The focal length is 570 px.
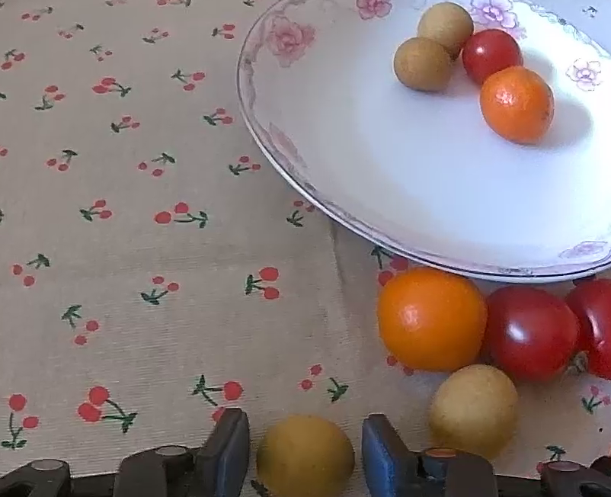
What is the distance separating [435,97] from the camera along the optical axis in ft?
0.81

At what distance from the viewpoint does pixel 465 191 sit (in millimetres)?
220

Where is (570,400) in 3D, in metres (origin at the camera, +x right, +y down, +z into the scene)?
(0.093, 0.052, 0.181)

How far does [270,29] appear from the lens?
0.23 m

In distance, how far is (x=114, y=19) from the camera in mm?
280

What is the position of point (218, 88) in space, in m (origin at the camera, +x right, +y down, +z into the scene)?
(-0.040, -0.073, 0.252)

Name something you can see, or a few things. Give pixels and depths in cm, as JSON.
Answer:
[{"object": "tan longan", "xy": [305, 457], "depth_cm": 14.0}, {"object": "cherry-print cloth", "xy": [22, 177], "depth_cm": 21.3}, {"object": "mandarin", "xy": [517, 103], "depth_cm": 22.0}]

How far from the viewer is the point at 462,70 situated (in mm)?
258

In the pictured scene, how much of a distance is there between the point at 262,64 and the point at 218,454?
0.16 m

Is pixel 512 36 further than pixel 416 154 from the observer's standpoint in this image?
Yes

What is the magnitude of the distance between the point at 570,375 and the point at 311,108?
0.15 m

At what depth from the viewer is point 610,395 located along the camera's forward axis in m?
0.18

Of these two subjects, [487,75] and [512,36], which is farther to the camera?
[512,36]

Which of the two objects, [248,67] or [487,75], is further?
[487,75]

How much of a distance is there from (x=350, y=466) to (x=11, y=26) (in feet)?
0.94

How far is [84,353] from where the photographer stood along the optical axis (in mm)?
175

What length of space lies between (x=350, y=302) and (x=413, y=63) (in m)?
0.11

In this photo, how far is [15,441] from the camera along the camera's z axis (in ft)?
0.51
